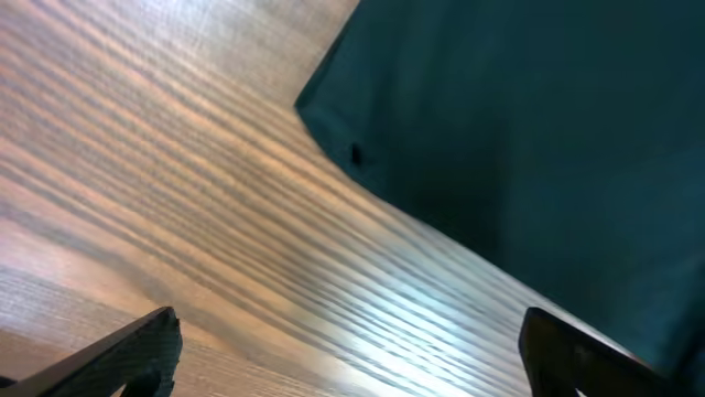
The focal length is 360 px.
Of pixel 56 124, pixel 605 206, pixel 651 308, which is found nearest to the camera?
pixel 56 124

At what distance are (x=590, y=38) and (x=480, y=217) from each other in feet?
0.337

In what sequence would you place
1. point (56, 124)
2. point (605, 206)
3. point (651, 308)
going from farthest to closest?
point (651, 308), point (605, 206), point (56, 124)

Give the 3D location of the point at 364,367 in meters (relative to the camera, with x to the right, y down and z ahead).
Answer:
(0.007, 0.113, 0.240)

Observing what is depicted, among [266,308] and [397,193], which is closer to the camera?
[397,193]

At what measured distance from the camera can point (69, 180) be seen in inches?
6.90

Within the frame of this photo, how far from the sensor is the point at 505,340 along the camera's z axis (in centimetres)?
24.2

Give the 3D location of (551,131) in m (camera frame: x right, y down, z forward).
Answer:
(0.104, -0.035, 0.186)

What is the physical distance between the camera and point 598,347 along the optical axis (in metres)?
0.070

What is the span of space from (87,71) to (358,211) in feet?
0.466

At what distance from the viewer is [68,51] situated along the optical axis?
154mm

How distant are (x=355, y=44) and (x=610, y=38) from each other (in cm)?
12.4

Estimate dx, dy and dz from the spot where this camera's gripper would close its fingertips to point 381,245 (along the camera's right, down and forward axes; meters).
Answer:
(0.017, -0.007, 0.109)

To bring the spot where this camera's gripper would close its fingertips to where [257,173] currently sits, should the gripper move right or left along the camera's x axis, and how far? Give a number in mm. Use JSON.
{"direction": "left", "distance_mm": 48}

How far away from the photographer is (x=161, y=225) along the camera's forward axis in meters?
0.189

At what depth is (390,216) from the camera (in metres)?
0.198

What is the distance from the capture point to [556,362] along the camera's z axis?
0.261 ft

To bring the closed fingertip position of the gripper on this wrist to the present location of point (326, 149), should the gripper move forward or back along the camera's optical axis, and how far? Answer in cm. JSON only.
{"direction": "forward", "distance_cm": 8.5}

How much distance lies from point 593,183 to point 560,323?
0.153m

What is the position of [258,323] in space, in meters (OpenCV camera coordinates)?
(-0.058, 0.076, 0.219)

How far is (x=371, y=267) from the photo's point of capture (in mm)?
210

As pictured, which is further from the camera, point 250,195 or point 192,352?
point 192,352

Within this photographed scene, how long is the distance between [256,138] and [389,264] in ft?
0.336

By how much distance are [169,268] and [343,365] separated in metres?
0.126

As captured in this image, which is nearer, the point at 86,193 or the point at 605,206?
the point at 86,193

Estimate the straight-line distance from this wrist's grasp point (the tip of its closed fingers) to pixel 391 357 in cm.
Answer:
16.3

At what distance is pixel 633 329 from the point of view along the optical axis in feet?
0.810
